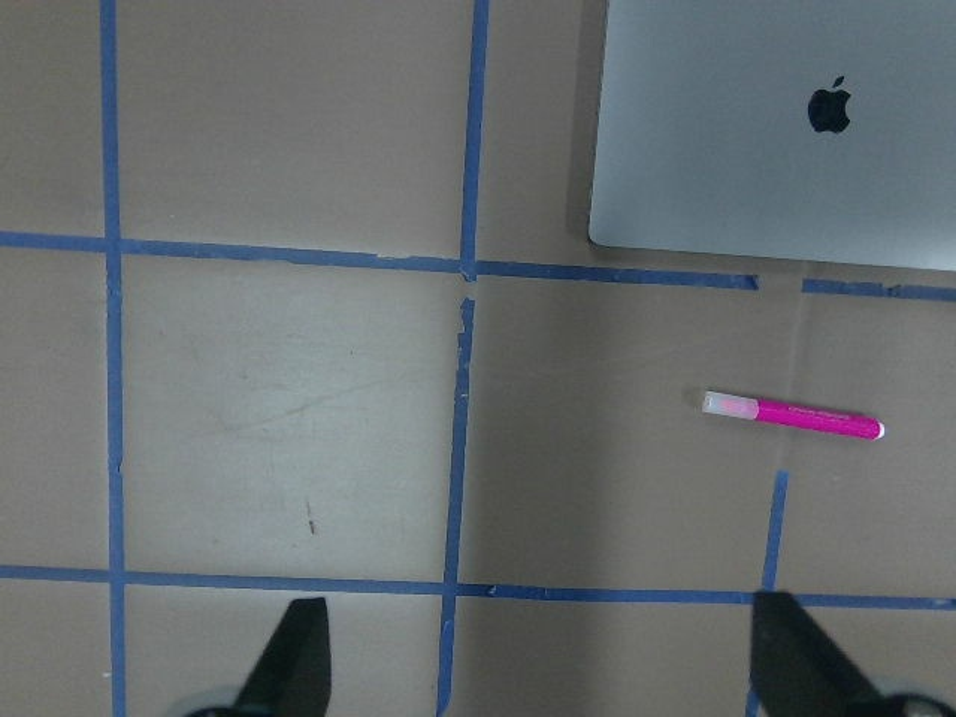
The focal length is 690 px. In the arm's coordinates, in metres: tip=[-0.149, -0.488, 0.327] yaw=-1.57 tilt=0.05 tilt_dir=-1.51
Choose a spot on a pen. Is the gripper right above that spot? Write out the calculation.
Pen: pixel (793, 418)
Where the gripper would land: (477, 390)
Gap right in the picture ≈ 0.224 m
Gap up in the picture ≈ -0.024 m
Picture right, in the arm's axes = (cos(yaw), sin(yaw)) = (cos(-1.57), sin(-1.57)) = (0.001, -1.000)
Picture up, in the arm's axes = (-sin(yaw), cos(yaw)) = (1.000, 0.001)
Move = gap right * picture right + gap up * picture up = 0.224 * (0.001, -1.000) + (-0.024) * (1.000, 0.001) = (-0.024, -0.224) m
Target = tip + move = (-0.149, -0.488) + (-0.024, -0.224) = (-0.173, -0.712) m
Length of the move = sqrt((-0.024)^2 + (-0.224)^2) = 0.225 m
Lined up (within 0.02 m)? 0.225 >= 0.02, so no
